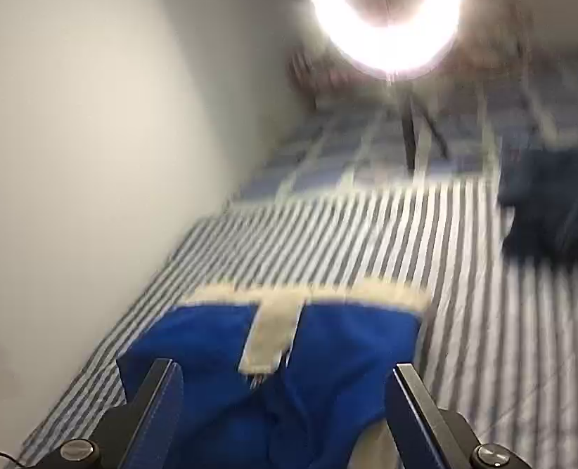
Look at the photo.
As far as I can tell, point (179,221) is 37 inches from the camera.
Between point (239,103) and point (259,360), the more distant from the lens is point (239,103).
From the lens, point (420,418) is about 4 inches away.
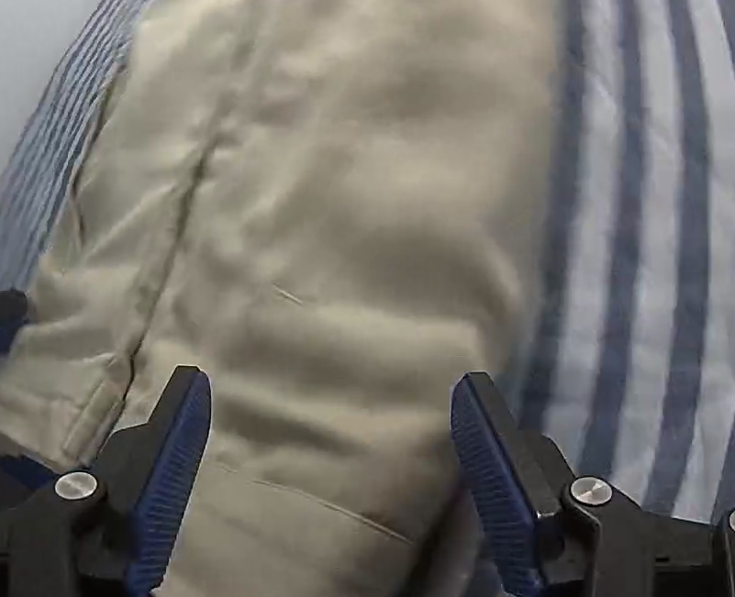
As far as I can tell, point (546,443) is 4 inches from the camera.
Between point (708,350) and point (451,196), the more distant from the lens is point (451,196).
From the lens, point (547,551) is about 3 inches away.
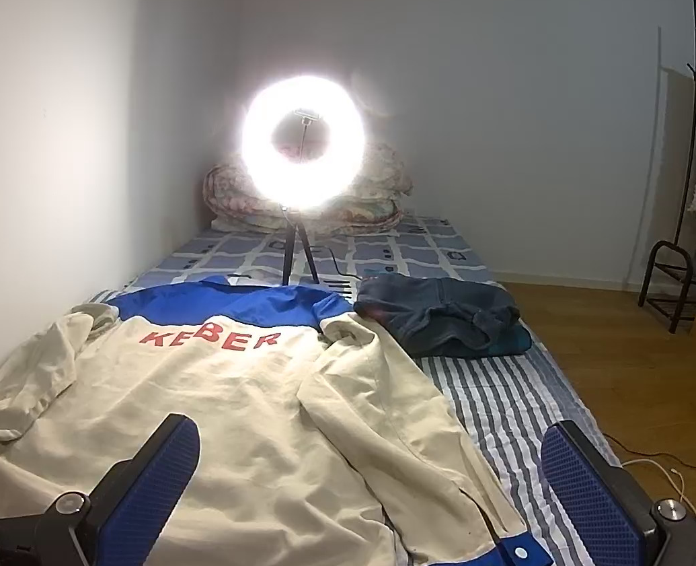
As far as I can tell, point (271,56) is 63 inches from the camera.
Between point (302,477) and point (415,367), the more distant from the lens is point (415,367).
From the lens, point (25,414) is about 17 inches away.
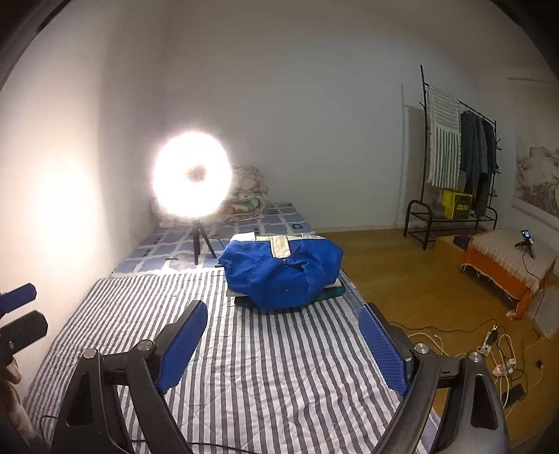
As far as I can tell, point (326,95) is 57 inches from the camera.
Between point (217,197) and point (163,112), the more distant from the lens is point (163,112).
From the lens, point (146,122) is about 45 inches away.
